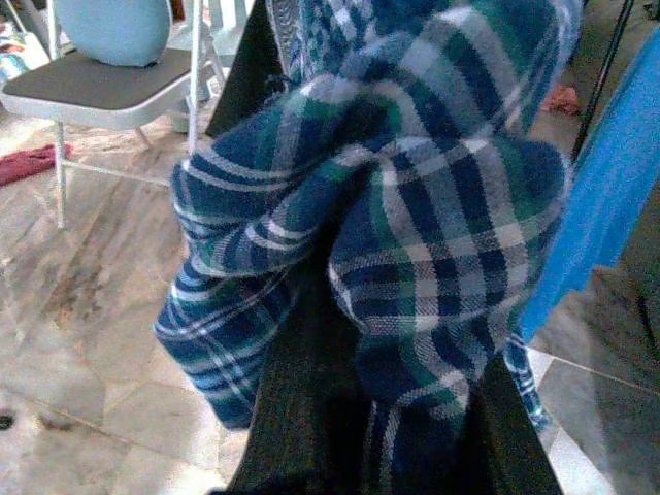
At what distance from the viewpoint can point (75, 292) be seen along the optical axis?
1.023 metres

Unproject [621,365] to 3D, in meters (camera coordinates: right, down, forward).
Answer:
(0.586, 0.246, 0.840)

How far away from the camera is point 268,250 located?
5.9 centimetres

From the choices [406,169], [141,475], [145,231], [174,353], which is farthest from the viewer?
[145,231]

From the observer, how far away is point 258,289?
2.96 inches

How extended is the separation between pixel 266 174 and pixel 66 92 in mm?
1031

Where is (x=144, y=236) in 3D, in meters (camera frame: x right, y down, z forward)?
(-0.503, -0.018, 1.142)

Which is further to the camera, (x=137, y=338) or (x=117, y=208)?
(x=117, y=208)

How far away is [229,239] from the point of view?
0.060 meters

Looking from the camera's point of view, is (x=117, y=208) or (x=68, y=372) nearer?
(x=68, y=372)

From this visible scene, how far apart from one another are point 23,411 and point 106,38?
0.804m

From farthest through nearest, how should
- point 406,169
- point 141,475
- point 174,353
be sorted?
1. point 141,475
2. point 174,353
3. point 406,169

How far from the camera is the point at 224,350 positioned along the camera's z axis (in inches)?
3.10

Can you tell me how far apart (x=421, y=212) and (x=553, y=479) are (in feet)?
0.123

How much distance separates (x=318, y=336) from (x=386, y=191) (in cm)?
2.6

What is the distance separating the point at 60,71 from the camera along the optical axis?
3.117 feet

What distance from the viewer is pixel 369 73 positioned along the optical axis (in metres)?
0.057

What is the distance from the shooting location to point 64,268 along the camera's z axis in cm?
107.6

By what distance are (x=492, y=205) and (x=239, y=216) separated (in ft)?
0.112

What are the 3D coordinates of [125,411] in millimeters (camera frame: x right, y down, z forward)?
(-400, 331, 820)

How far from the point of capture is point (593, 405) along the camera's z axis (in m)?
0.790

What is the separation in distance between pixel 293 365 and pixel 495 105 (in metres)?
0.046

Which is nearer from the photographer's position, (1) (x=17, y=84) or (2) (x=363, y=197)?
(2) (x=363, y=197)
